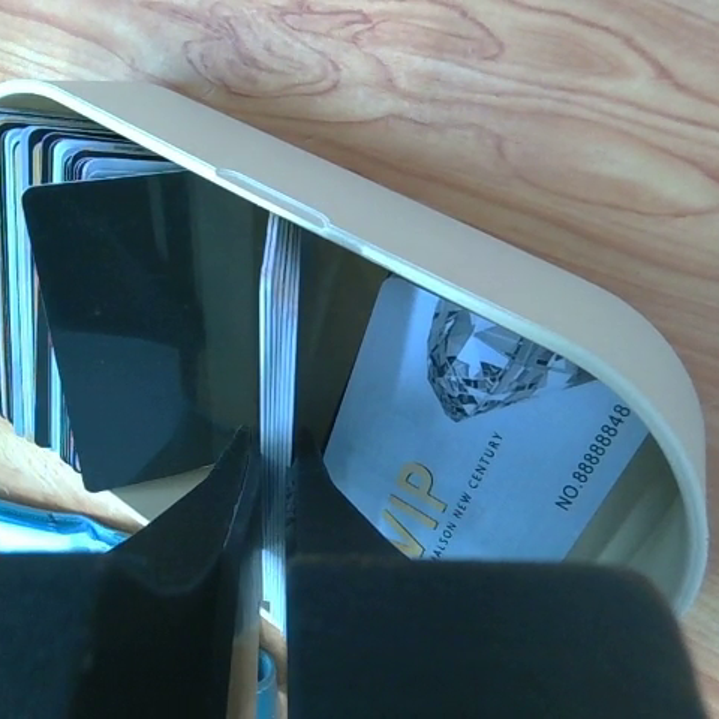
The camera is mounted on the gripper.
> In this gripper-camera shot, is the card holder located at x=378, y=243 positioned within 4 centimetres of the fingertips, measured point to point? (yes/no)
No.
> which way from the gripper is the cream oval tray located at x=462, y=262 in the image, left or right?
Right.
